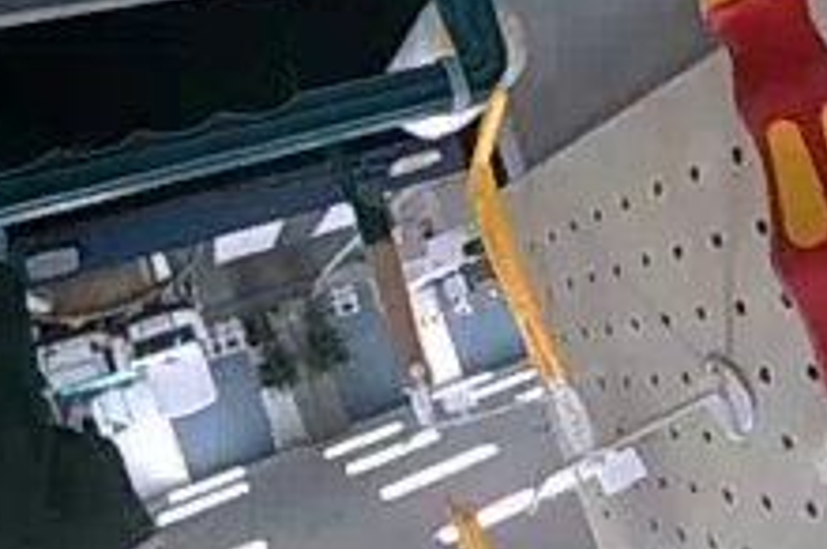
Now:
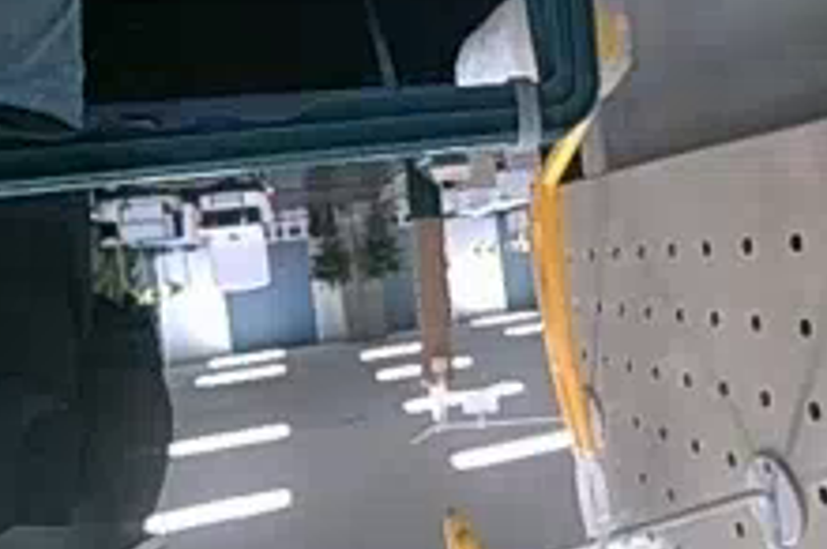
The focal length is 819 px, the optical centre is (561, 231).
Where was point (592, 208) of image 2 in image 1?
[525, 204]
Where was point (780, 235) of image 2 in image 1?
[680, 171]
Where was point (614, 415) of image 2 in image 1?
[583, 384]
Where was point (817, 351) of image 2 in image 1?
[731, 256]
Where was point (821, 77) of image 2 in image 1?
[687, 41]
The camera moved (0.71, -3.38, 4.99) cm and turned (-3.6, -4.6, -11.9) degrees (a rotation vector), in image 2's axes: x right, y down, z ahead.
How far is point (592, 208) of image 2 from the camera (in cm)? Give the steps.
Match in image 1: (525, 204)
Lens distortion: small
Without the rotation = (525, 204) rotated by (3.6, 4.6, 11.9) degrees = (602, 153)
Disparity in y = 153 - 208 = -55 px
Pixels from centre = 153 - 231 = -78 px
Depth = (focal length * move down - pixels from centre * move ahead) / disparity = (819 * (-3.38) - (-78) * 4.99) / (-55) = (-2768.22 - (-389.22)) / (-55) = -2379 / (-55) = 43.3 cm
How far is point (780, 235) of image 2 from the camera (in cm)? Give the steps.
Match in image 1: (680, 171)
Lens distortion: small
Without the rotation = (680, 171) rotated by (3.6, 4.6, 11.9) degrees = (764, 151)
Disparity in y = 151 - 235 = -84 px
Pixels from centre = 151 - 231 = -80 px
Depth = (focal length * move down - pixels from centre * move ahead) / disparity = (819 * (-3.38) - (-80) * 4.99) / (-84) = (-2768.22 - (-399.2)) / (-84) = -2369.02 / (-84) = 28.2 cm
